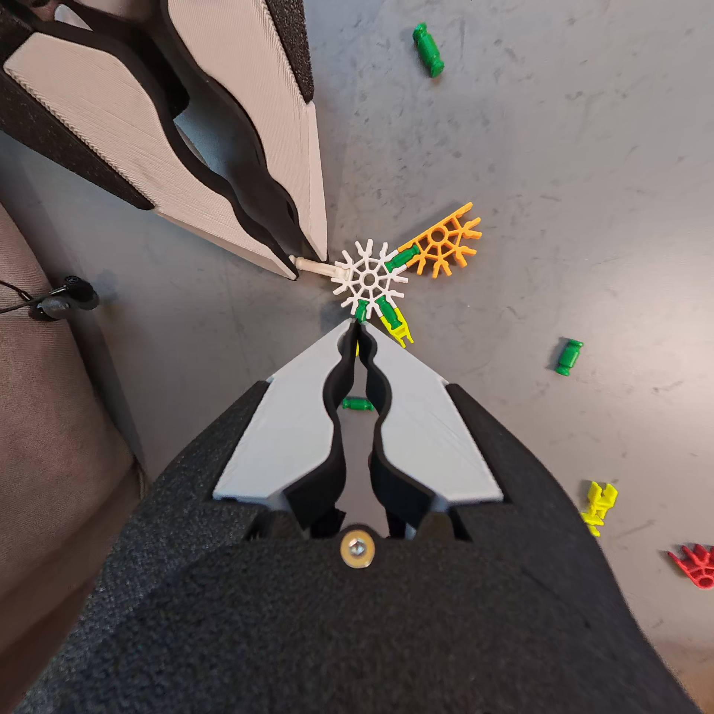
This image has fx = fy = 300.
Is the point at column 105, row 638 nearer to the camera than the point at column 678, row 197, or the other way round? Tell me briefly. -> The point at column 105, row 638, it seems.
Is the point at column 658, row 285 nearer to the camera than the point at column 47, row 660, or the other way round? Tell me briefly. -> The point at column 658, row 285, it seems.
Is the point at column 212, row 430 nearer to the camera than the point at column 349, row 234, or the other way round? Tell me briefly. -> The point at column 212, row 430, it seems.
